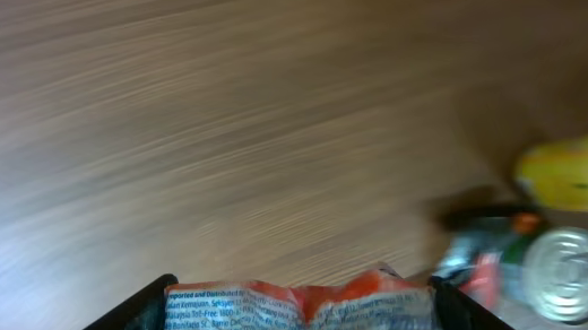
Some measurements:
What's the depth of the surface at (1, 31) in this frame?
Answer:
28.9 centimetres
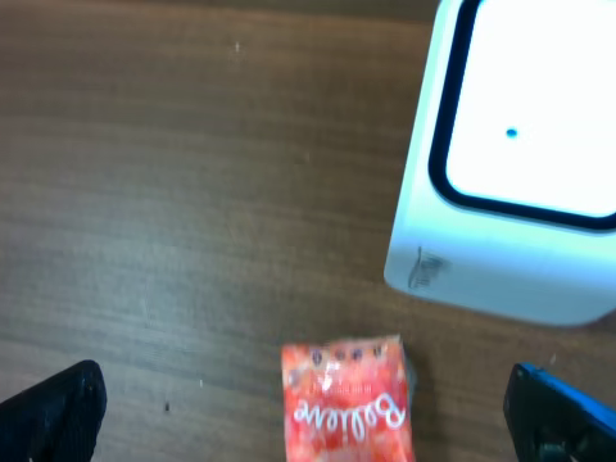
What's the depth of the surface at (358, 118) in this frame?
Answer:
24.3 centimetres
